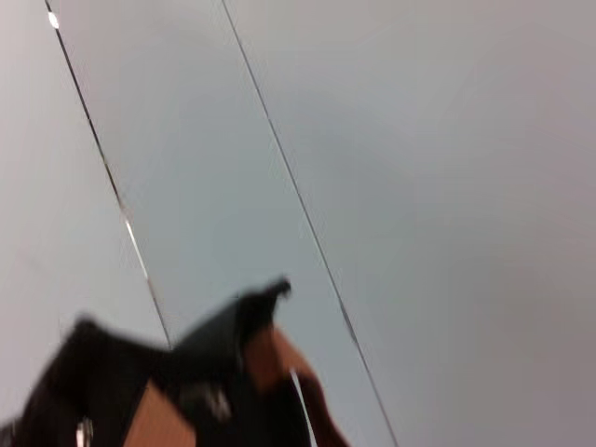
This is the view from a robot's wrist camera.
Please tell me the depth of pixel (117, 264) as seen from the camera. Maybe 91.7 cm.
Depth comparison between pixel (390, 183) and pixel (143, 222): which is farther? Pixel (143, 222) is deeper.
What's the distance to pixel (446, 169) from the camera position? Approximately 57.0 cm.
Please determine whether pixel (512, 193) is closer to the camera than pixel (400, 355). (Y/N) Y
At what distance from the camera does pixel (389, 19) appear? Roughly 58.8 cm from the viewpoint.
